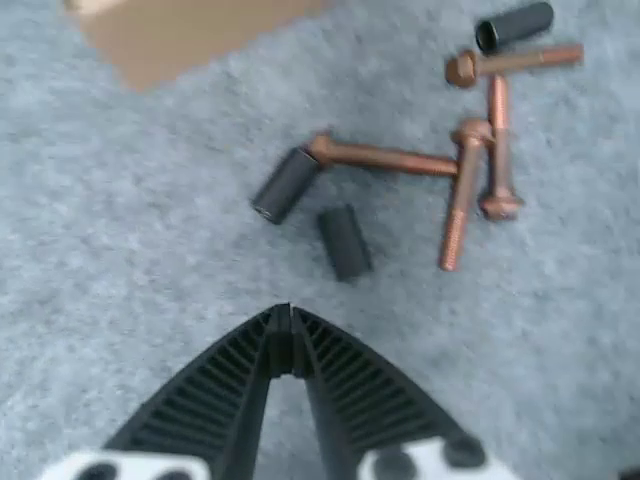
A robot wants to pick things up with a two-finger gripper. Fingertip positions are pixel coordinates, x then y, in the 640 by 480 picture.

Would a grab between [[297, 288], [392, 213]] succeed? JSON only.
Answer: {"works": true}

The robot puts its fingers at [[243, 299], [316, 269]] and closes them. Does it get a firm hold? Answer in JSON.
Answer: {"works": false, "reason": "misses"}

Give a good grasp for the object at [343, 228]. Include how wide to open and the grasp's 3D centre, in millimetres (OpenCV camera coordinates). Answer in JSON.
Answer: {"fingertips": [[303, 257], [380, 230]], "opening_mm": 40, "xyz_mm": [11, 2, 220]}

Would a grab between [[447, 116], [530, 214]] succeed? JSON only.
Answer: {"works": true}

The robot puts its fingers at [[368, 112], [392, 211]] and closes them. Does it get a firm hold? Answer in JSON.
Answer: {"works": true}

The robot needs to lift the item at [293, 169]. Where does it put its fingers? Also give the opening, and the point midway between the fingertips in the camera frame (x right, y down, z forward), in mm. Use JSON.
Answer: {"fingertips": [[425, 126], [499, 245]], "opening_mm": 71, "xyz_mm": [73, -27, 228]}

